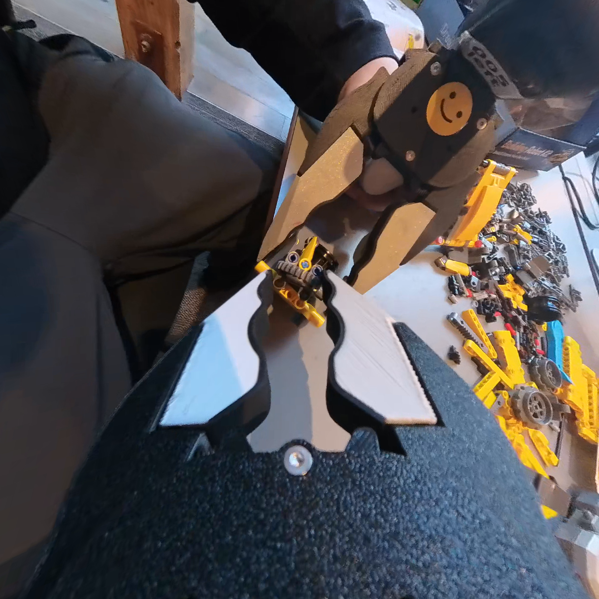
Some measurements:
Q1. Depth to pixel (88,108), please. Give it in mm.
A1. Maybe 254 mm.

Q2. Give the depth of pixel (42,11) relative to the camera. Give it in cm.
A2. Around 88.2 cm.

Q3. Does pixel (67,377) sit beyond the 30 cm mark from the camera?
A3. no

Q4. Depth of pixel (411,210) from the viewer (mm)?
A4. Roughly 164 mm from the viewpoint.

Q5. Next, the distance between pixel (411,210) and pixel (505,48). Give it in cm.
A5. Roughly 7.8 cm in a straight line.

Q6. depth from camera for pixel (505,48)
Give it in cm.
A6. Close to 9.6 cm.

